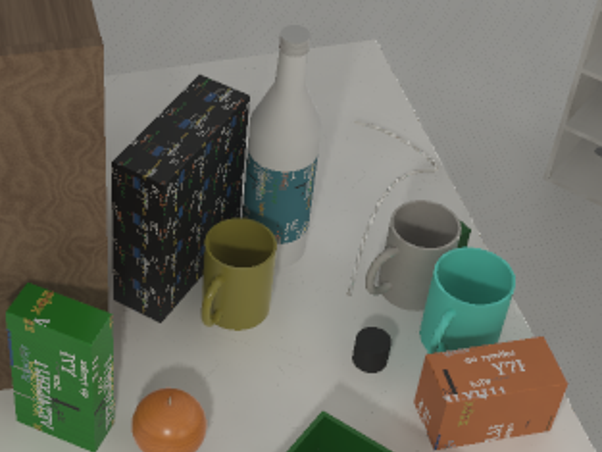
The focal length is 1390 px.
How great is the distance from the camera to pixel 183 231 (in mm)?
1459

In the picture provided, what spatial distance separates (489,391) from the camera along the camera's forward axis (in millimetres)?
1383

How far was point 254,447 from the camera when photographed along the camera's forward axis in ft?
4.612

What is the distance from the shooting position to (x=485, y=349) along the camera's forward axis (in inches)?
55.97

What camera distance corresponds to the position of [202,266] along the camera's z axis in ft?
5.100
